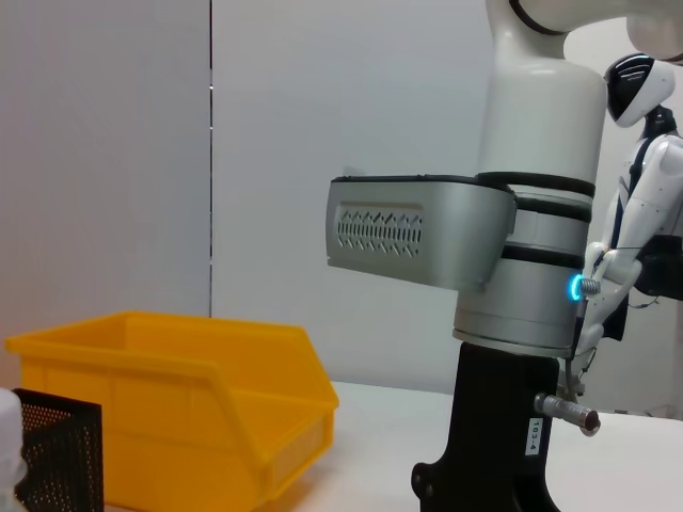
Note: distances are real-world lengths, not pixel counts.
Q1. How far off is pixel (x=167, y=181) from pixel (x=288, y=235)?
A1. 17.2 cm

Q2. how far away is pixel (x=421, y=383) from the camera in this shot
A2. 82.7 cm

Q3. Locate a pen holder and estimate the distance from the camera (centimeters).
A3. (x=53, y=452), 34.5 cm

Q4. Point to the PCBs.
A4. I can't see the PCBs here.

